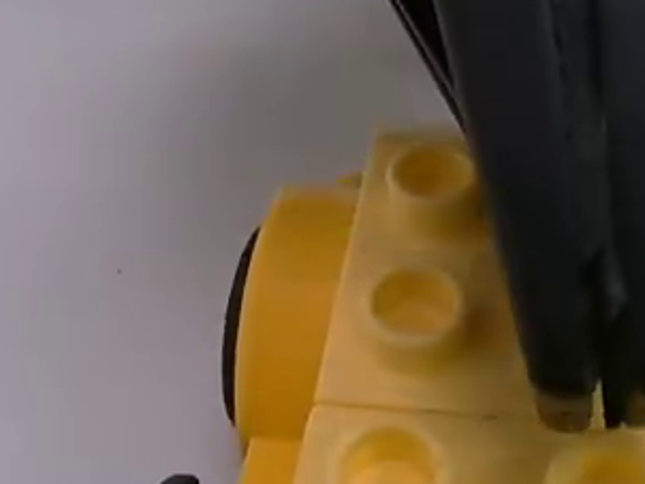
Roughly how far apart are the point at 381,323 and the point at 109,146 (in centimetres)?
9.0

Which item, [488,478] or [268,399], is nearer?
[488,478]

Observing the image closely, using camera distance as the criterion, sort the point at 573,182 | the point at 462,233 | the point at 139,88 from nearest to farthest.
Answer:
the point at 573,182 → the point at 462,233 → the point at 139,88

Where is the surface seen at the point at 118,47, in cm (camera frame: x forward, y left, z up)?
(16.6, 3.8, 3.7)

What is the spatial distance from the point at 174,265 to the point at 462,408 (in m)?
0.073

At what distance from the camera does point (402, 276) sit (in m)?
0.075

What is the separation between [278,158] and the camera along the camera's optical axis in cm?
14.4

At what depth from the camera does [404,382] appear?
70 millimetres

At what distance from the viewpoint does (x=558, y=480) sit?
62mm

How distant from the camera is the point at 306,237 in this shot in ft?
0.303

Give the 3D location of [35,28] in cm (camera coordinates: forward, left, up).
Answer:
(17.2, 5.5, 4.2)

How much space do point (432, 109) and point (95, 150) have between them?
5.8cm

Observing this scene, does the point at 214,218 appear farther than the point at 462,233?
Yes

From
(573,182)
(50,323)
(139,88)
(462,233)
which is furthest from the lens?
(139,88)

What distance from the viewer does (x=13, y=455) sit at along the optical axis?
114 millimetres

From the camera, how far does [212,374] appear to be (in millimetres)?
119

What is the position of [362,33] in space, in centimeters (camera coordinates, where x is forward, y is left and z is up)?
(16.4, -0.8, 4.1)

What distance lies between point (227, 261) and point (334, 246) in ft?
0.142

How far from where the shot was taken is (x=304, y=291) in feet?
0.292

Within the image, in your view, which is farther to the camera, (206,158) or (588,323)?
(206,158)

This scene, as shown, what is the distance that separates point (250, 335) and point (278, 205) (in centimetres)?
1.6

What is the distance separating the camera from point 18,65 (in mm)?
165
